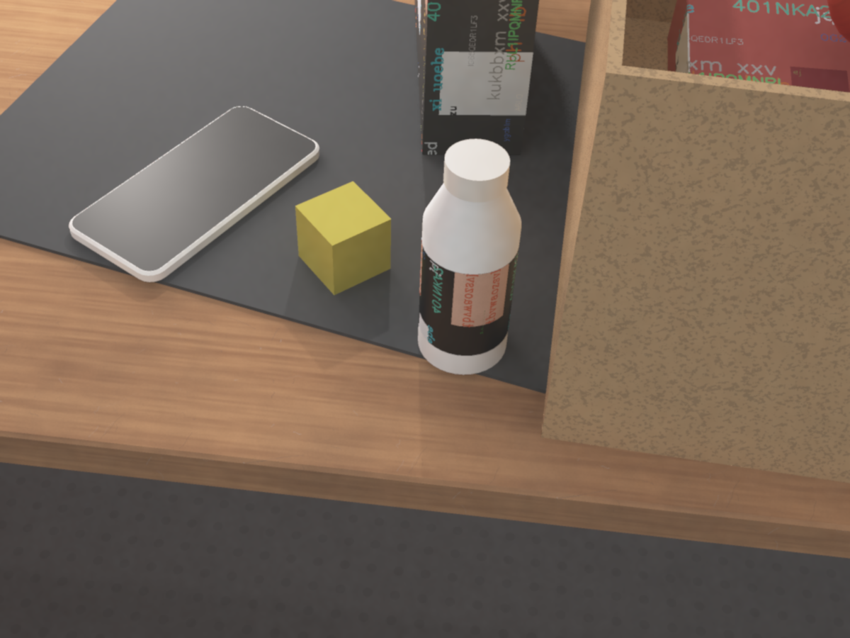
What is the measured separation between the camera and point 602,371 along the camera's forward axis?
52.6 cm

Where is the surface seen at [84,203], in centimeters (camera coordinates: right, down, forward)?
(-20.4, -6.9, 67.3)

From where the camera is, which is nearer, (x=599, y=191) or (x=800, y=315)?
(x=599, y=191)

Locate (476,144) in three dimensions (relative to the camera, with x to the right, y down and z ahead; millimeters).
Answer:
(24, -81, 524)

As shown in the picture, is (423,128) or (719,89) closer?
(719,89)

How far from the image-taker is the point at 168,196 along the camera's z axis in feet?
2.19

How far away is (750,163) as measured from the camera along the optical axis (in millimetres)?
427

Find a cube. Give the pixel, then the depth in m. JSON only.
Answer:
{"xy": [343, 237], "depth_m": 0.605}

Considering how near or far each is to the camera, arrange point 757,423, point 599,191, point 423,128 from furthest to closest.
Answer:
point 423,128
point 757,423
point 599,191

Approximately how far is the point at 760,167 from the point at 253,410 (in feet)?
0.92

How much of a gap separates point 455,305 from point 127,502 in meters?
0.99

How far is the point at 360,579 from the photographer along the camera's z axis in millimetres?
1370

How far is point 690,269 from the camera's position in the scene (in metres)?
0.47

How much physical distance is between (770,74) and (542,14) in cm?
28.4

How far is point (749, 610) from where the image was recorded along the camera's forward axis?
53.46 inches

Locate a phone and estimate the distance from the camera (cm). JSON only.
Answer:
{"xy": [193, 193], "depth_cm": 67.1}

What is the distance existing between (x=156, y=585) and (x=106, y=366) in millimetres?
834

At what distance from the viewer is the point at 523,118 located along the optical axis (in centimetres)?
69.6

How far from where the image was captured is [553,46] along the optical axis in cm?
80.2
